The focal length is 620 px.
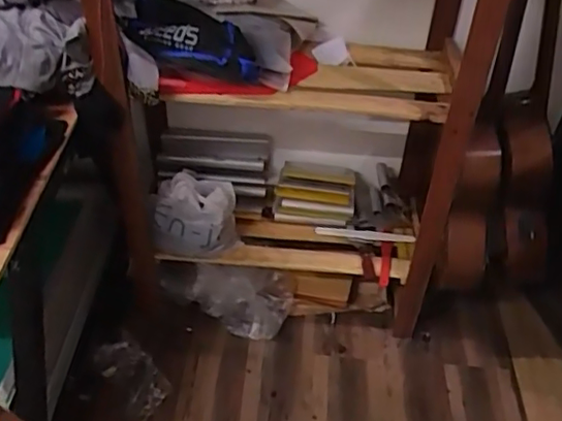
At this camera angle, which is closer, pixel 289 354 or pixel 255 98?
pixel 255 98

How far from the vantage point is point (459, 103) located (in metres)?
1.419

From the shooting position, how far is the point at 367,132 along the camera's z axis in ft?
5.807

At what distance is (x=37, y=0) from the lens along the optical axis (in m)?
1.331

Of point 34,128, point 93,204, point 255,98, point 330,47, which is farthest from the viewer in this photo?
point 93,204

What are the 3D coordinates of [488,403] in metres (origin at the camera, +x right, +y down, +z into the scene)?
(0.576, 0.539, 1.717)

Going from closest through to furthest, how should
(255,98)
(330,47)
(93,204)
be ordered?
1. (255,98)
2. (330,47)
3. (93,204)

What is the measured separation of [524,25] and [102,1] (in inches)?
37.02

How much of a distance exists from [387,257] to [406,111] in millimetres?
540

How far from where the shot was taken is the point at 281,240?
176.3 cm

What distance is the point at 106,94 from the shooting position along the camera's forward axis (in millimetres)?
1305

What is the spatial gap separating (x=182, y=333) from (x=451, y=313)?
83.8cm

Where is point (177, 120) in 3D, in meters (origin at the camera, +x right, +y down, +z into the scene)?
(-0.300, -0.262, 1.781)

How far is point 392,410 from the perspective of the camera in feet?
5.487

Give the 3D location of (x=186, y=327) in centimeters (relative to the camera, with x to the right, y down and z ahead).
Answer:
(-28.0, 34.8, 182.7)

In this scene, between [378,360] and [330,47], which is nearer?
[330,47]

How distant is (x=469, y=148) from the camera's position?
57.85 inches

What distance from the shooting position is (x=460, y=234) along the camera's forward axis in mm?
1558

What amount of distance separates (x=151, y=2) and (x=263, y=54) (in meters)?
0.342

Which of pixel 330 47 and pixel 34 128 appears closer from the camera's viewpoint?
pixel 34 128

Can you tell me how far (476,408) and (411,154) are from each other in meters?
0.735

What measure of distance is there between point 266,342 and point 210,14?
947 mm

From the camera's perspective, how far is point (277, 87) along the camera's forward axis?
4.399 ft
